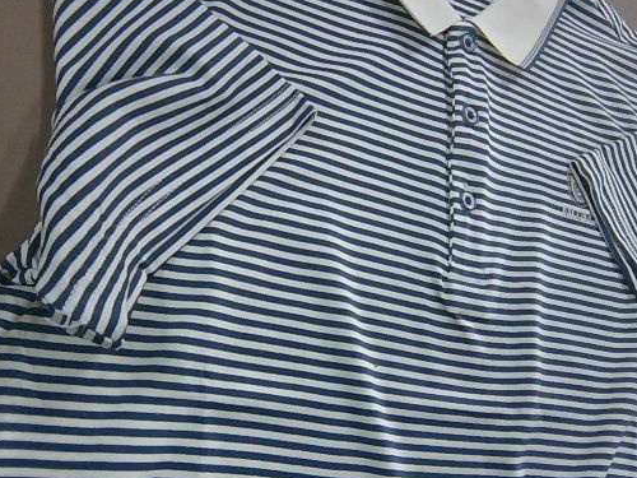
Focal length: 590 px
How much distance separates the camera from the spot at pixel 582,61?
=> 41.4 centimeters
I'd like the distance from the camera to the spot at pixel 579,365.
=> 34.2 centimeters
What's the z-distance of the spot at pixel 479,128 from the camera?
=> 34.3 centimeters
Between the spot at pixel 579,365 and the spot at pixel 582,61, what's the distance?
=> 20.9 centimeters
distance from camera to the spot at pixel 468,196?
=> 33.0 centimeters
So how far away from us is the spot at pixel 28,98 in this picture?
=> 24.4 centimeters
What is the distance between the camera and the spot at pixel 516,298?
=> 33.2 centimeters
